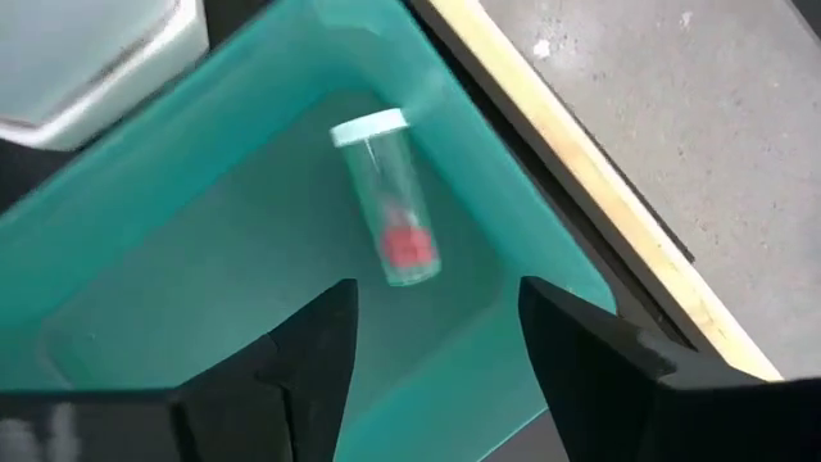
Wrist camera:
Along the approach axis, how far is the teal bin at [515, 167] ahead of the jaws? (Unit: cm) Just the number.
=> 0.8
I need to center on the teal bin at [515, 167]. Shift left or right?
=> right
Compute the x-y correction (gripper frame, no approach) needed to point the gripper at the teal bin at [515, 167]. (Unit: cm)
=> 1.6 right, then 3.3 up
